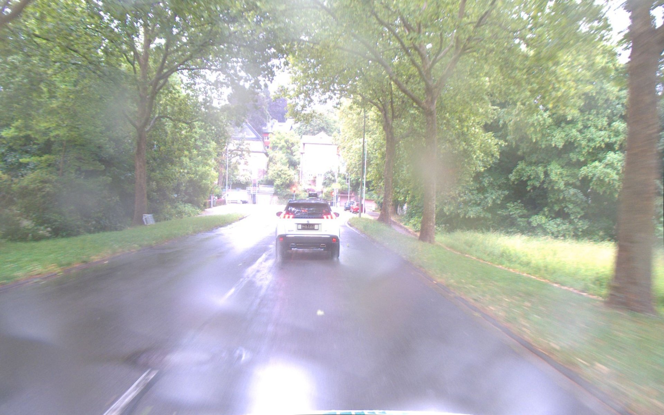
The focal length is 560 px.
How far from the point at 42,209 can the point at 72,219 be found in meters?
2.28

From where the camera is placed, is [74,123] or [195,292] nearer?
[195,292]

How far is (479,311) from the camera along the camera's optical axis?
7.88 meters

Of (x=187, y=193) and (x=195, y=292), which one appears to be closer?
(x=195, y=292)

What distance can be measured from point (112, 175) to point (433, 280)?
99.9 ft

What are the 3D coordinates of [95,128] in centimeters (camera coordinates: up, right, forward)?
(457, -1531, 3536)

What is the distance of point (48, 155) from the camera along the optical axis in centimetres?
3276

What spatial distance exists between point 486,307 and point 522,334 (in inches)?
57.4

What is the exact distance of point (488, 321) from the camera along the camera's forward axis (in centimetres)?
748

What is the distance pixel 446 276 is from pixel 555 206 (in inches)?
1360

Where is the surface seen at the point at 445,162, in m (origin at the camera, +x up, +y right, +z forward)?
(2.88, 7.82, 40.31)

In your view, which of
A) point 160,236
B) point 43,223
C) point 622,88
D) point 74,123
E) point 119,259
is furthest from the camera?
point 622,88

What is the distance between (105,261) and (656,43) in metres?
12.1

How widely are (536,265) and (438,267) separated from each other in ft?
51.2

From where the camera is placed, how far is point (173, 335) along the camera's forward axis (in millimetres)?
6339

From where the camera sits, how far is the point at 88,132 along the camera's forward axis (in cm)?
3291

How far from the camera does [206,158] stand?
54.5m

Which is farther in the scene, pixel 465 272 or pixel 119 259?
pixel 119 259

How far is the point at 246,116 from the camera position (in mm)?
30696

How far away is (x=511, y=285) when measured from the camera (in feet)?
30.5

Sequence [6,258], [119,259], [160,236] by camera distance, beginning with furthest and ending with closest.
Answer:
[160,236] → [119,259] → [6,258]

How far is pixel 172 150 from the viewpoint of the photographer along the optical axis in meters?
41.7

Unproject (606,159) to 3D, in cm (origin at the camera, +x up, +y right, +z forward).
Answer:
(299, 1903, 3953)
